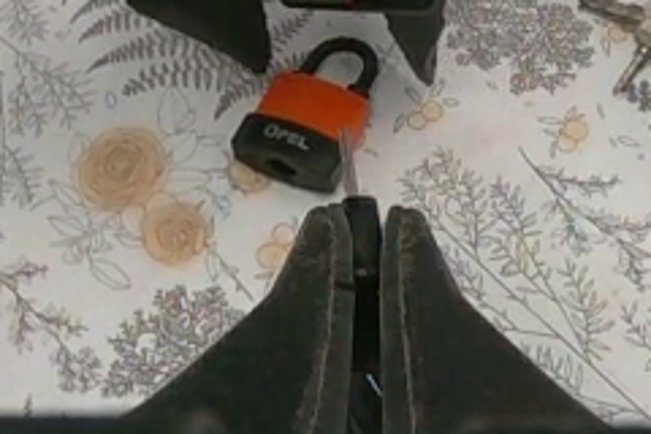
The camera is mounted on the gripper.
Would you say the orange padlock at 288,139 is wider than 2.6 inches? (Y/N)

N

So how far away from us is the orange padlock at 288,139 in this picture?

17 inches

